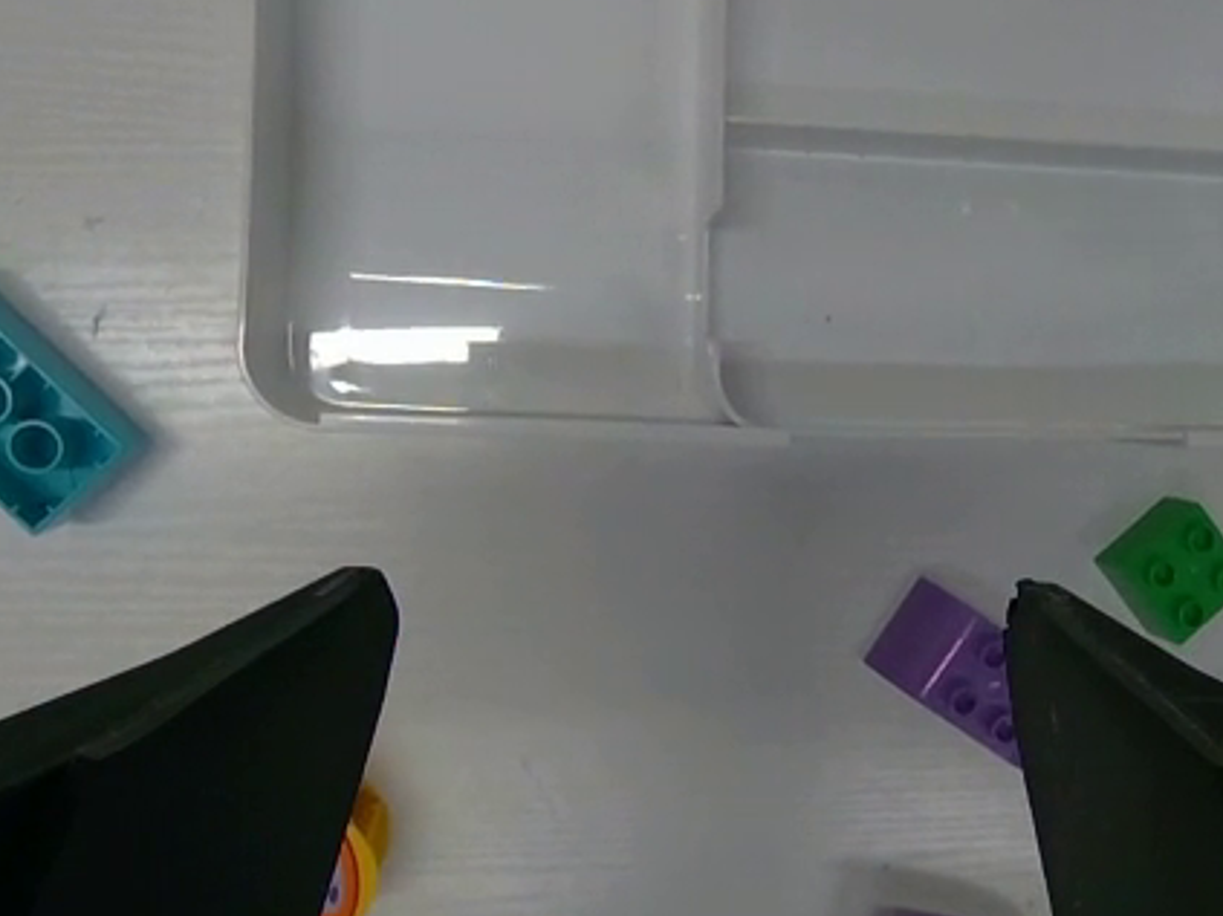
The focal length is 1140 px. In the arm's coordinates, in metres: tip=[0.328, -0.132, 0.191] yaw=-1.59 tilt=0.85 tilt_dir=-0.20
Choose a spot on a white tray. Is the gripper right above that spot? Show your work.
White tray: pixel (813, 99)
Spot straight below the gripper: (588, 501)
Offset right in the picture ≈ 0.062 m
Offset up in the picture ≈ 0.114 m
Picture right, in the arm's axes = (cos(yaw), sin(yaw)) = (cos(-1.59), sin(-1.59)) = (-0.019, -1.000)
Picture up, in the arm's axes = (-sin(yaw), cos(yaw)) = (1.000, -0.019)
Move = offset right × picture right + offset up × picture up = 0.062 × (-0.019, -1.000) + 0.114 × (1.000, -0.019) = (0.113, -0.064) m
Target = tip + move = (0.328, -0.132) + (0.113, -0.064) = (0.441, -0.196) m
Distance to move = √(0.113² + (-0.064)²) = 0.130 m
Lined up (within 0.02 m)? 0.130 ≥ 0.02, so no
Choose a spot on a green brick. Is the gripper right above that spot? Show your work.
Green brick: pixel (1175, 570)
Spot straight below the gripper: (588, 501)
Offset right in the picture ≈ 0.171 m
Offset up in the picture ≈ -0.021 m
Picture right, in the arm's axes = (cos(yaw), sin(yaw)) = (cos(-1.59), sin(-1.59)) = (-0.019, -1.000)
Picture up, in the arm's axes = (-sin(yaw), cos(yaw)) = (1.000, -0.019)
Move = offset right × picture right + offset up × picture up = 0.171 × (-0.019, -1.000) + (-0.021) × (1.000, -0.019) = (-0.024, -0.171) m
Target = tip + move = (0.328, -0.132) + (-0.024, -0.171) = (0.304, -0.303) m
Distance to move = √((-0.024)² + (-0.171)²) = 0.173 m
Lined up (within 0.02 m)? 0.173 ≥ 0.02, so no
